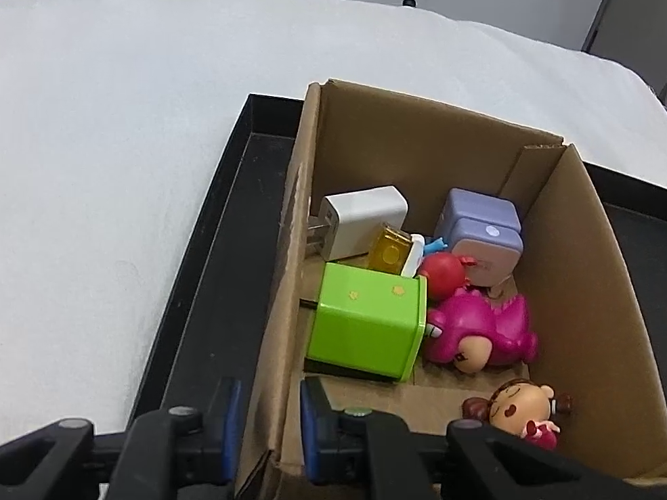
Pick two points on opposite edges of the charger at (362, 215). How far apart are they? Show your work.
Actual size ~ 3.0 cm
Edge pixels: (358, 190), (368, 251)
Size in pixels = sqrt((368 - 358)**2 + (251 - 190)**2) = 62 px
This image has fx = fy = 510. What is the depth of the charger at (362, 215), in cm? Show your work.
Distance = focal length * actual size / size in pixels = 510 * 3.0 / 62 = 24.7 cm
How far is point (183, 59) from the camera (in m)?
0.399
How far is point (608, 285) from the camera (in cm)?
17.6
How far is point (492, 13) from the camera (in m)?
1.248
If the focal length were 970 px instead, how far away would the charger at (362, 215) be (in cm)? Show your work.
Distance = focal length * actual size / size in pixels = 970 * 3.0 / 62 = 46.9 cm
